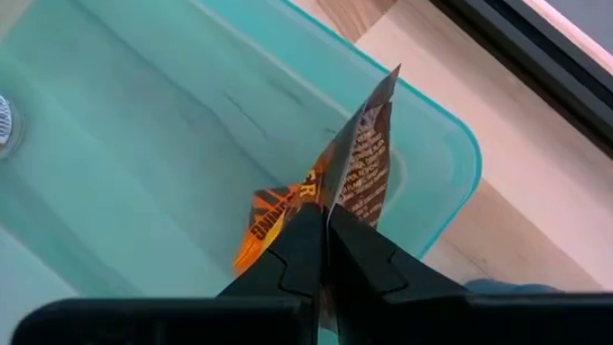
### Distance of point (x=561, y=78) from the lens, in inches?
7.2

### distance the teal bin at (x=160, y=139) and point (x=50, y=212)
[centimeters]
7.6

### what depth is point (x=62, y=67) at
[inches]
8.1

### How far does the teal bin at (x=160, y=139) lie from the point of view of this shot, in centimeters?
20.3

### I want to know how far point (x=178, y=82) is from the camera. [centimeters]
20.4

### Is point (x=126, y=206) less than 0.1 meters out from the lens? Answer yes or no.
No.

